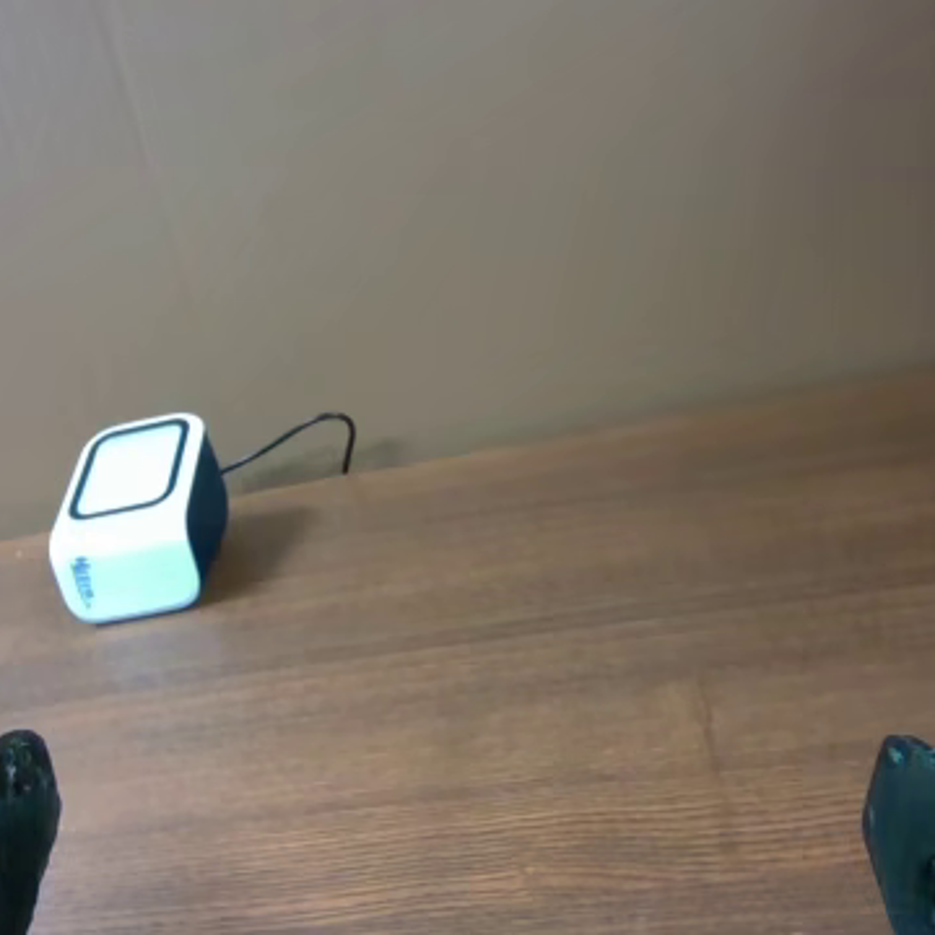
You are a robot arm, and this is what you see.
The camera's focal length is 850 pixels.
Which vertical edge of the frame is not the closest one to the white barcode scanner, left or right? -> Right.
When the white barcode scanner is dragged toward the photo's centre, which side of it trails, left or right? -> Left.
